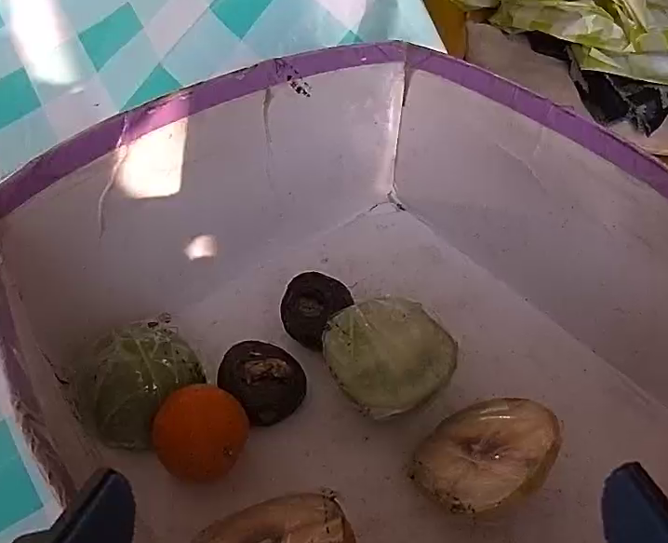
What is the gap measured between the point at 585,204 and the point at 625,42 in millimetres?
779

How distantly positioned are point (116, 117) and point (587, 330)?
10.29 inches

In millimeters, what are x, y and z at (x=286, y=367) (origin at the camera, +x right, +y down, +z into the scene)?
(-22, 42, 252)

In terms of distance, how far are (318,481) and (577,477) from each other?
122mm

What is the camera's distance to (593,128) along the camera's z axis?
0.249m

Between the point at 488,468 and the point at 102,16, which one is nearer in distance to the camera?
the point at 488,468

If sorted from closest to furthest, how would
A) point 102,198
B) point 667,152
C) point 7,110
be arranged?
point 102,198 < point 7,110 < point 667,152

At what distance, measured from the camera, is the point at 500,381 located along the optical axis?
0.921 ft

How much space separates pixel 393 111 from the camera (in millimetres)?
329

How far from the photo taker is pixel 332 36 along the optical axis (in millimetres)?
365

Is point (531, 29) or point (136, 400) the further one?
point (531, 29)

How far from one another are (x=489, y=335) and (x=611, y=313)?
68 millimetres

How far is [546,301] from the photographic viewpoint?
311mm

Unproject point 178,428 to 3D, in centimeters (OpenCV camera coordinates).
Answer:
(-6.2, 6.1, 21.5)

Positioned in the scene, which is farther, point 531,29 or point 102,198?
point 531,29

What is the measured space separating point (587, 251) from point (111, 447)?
0.254m

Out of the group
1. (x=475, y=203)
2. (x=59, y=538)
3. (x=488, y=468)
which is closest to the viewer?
(x=59, y=538)

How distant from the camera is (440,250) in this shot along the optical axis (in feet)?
1.138

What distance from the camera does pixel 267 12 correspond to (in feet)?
1.213

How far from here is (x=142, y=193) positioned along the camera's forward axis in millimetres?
254

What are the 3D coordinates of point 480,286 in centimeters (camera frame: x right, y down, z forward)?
(8.6, 0.8, 32.8)

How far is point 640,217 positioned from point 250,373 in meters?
0.196

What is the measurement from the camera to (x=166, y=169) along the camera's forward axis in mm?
258
